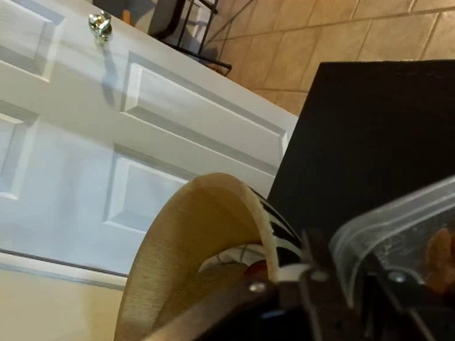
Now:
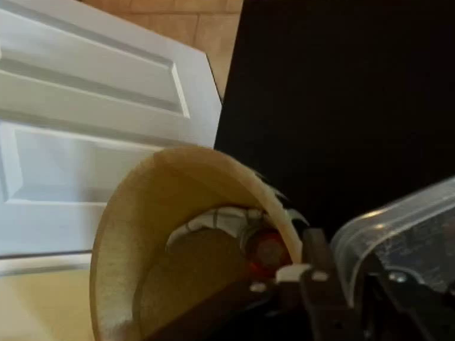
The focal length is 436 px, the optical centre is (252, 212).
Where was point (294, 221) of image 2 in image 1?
[280, 249]
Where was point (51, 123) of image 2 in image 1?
[161, 165]
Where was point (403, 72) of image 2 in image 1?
[446, 135]
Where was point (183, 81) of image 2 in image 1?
hidden
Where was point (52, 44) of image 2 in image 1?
[181, 102]
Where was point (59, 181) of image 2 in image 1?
[153, 214]
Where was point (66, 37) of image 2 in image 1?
[194, 98]
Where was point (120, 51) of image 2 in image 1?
[239, 116]
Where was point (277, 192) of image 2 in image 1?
[274, 220]
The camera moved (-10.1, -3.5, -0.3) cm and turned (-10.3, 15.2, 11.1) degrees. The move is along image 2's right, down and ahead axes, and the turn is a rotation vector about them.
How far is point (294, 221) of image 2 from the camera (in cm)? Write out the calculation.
Match in image 1: (280, 249)
Lens distortion: small
With the camera's turn undone = (280, 249) rotated by (10.3, -15.2, -11.1) degrees = (163, 176)
Parallax in x = 163 - 294 = -131 px
Pixels from centre = 163 - 252 = -89 px
Depth = (focal length · move right - pixels from centre · move ahead) / parallax = (436 · (-10.1) - (-89) · (-0.3)) / (-131) = (-4403.6 - 26.7) / (-131) = -4430.3 / (-131) = 33.8 cm
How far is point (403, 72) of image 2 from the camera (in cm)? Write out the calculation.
Match in image 1: (446, 135)
Lens distortion: small
With the camera's turn undone = (446, 135) rotated by (10.3, -15.2, -11.1) degrees = (301, 35)
Parallax in x = 301 - 403 = -102 px
Pixels from centre = 301 - 252 = 49 px
Depth = (focal length · move right - pixels from centre · move ahead) / parallax = (436 · (-10.1) - 49 · (-0.3)) / (-102) = (-4403.6 - (-14.7)) / (-102) = -4388.9 / (-102) = 43.0 cm
